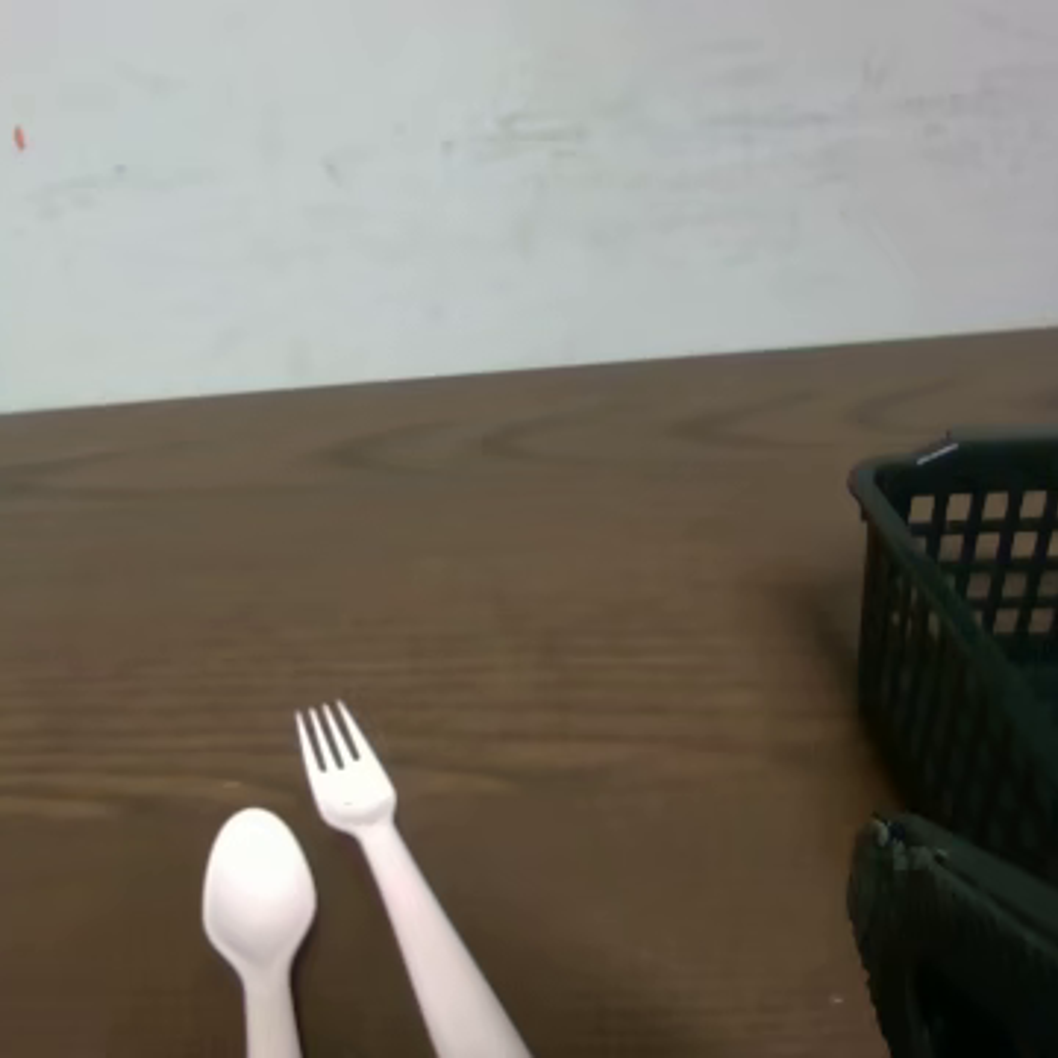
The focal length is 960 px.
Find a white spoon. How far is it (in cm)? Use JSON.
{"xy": [257, 903], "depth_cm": 27.9}
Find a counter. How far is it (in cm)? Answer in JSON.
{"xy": [36, 648], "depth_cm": 40.6}
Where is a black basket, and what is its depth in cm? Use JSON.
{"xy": [1038, 601], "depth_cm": 32.4}
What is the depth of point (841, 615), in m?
0.381
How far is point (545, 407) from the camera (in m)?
0.568
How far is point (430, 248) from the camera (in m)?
0.571
